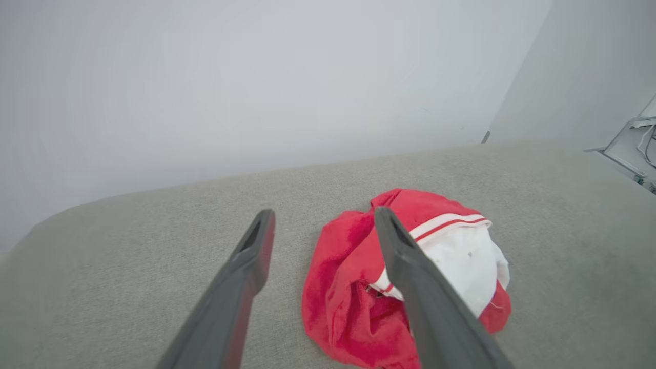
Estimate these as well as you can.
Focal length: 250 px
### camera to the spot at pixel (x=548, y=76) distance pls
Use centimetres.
It's roughly 65.8 centimetres from the lens.

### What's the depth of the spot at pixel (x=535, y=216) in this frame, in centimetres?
Its depth is about 34.5 centimetres.

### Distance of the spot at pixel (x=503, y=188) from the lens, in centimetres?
Looks like 39.1 centimetres.

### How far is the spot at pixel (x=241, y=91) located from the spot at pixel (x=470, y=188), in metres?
Around 0.412 metres.

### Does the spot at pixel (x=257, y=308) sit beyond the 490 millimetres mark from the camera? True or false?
False

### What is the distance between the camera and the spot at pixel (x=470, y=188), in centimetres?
That's 38.8 centimetres.

